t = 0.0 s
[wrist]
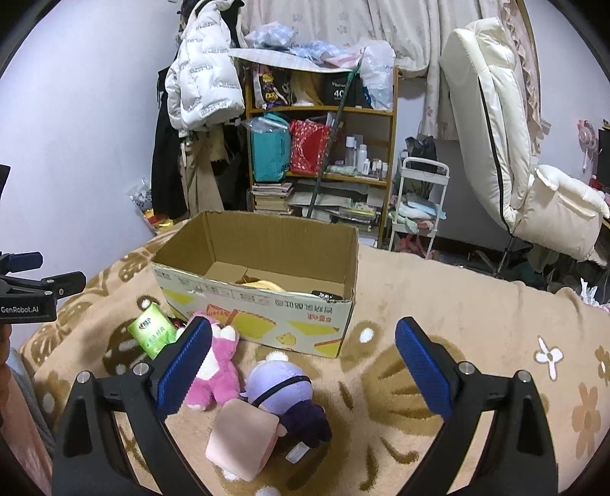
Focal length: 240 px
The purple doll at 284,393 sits 19.3 cm from the camera.
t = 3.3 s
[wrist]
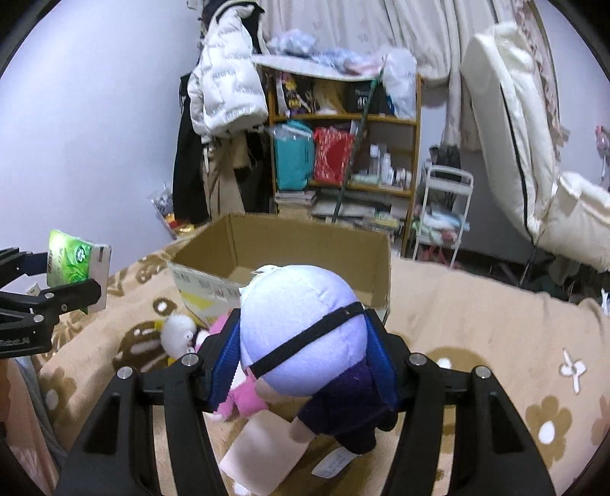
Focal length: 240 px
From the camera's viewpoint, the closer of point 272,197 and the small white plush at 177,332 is the small white plush at 177,332.
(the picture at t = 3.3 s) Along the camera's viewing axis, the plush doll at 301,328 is 9.4 cm out.
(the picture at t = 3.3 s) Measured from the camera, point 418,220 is 93.2 cm away.
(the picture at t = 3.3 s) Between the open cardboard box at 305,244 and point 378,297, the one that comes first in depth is point 378,297.
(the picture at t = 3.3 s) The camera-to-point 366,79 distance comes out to 76.8 cm.
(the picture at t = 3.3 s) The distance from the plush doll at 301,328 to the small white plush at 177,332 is 22.3 cm.
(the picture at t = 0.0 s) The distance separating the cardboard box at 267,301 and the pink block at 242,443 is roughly 13.9 cm.
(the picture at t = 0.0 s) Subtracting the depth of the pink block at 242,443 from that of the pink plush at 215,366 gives 7.3 cm.
